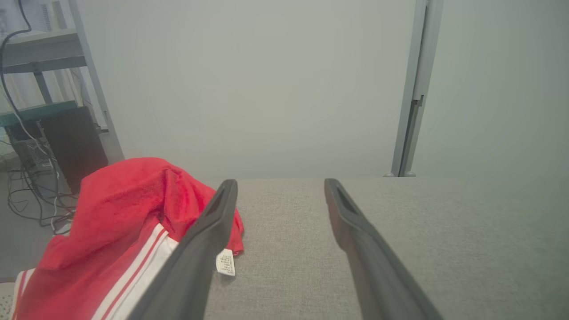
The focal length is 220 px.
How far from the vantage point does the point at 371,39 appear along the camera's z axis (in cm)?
61.1

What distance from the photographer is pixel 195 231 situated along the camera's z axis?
0.237 feet

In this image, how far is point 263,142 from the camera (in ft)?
2.411

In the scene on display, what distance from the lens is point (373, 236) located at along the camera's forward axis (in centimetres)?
7.0

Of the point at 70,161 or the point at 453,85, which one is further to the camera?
the point at 70,161

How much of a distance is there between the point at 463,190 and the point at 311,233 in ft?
0.987

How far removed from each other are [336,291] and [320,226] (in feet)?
0.315

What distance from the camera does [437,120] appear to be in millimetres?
685

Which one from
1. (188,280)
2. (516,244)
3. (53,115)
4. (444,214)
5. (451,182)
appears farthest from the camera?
(53,115)

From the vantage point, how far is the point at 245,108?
69.7cm

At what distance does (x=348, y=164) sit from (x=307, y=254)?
530 millimetres

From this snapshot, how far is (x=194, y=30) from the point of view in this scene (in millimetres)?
619

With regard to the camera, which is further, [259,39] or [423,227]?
[259,39]

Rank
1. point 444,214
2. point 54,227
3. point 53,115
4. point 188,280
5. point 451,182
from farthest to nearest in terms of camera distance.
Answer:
point 54,227, point 53,115, point 451,182, point 444,214, point 188,280

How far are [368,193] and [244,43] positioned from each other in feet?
1.729

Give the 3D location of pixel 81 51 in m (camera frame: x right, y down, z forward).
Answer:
(-0.643, -0.329, 0.667)

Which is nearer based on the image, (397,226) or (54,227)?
(397,226)

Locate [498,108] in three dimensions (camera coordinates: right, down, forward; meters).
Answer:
(0.660, -0.143, 0.650)

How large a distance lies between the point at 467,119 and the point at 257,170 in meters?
0.699

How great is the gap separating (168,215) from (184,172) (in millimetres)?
74

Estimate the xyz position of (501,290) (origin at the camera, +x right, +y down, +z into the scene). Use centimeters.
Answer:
(21.5, 13.5, 20.4)

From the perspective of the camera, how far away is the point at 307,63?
2.106 feet

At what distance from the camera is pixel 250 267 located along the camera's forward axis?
9.96 inches
